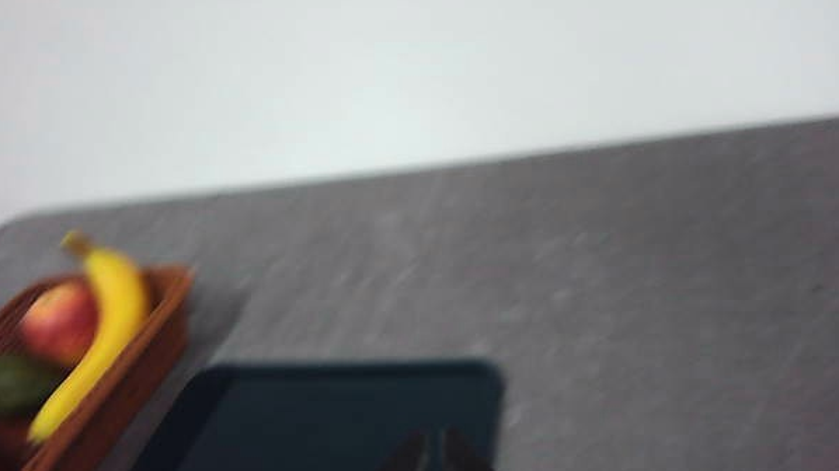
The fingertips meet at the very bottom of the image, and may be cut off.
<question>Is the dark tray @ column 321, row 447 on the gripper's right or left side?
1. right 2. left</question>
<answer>2</answer>
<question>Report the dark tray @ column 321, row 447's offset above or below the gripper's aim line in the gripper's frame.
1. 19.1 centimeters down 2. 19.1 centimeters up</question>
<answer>1</answer>
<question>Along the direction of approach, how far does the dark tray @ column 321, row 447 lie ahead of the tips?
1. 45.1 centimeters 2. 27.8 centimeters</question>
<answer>2</answer>
